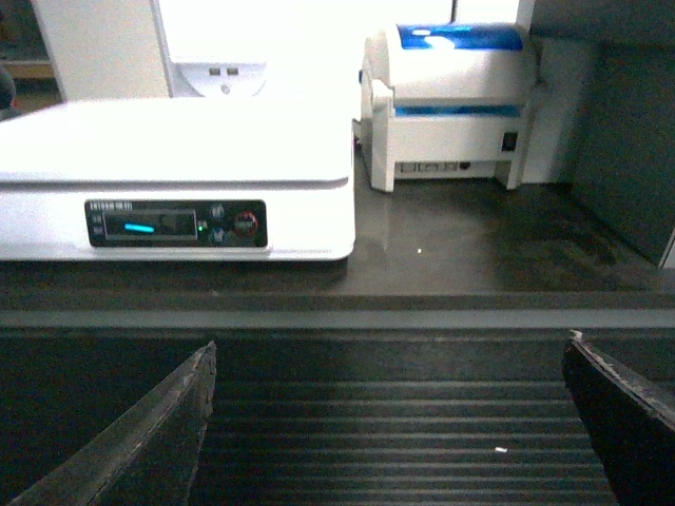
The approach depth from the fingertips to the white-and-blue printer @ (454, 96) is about 0.389m.
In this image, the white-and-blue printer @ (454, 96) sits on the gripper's right.
